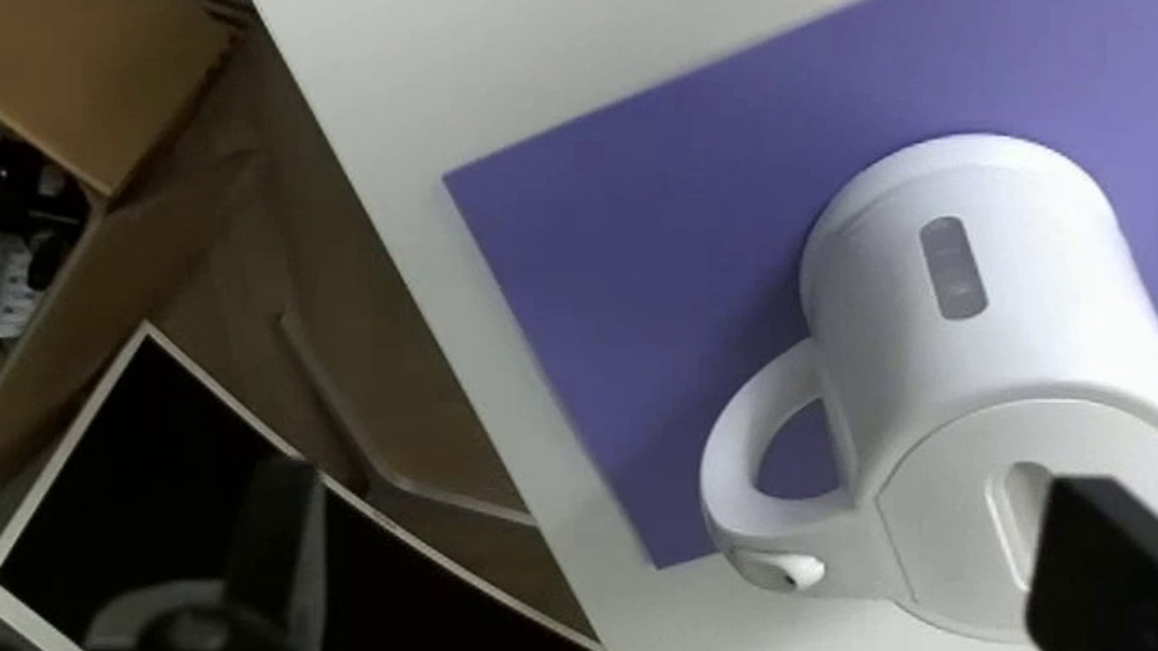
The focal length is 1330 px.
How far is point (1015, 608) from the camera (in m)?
0.478
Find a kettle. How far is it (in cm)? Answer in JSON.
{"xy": [997, 379], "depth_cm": 44.0}
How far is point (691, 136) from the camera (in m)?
0.595
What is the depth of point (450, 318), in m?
0.672
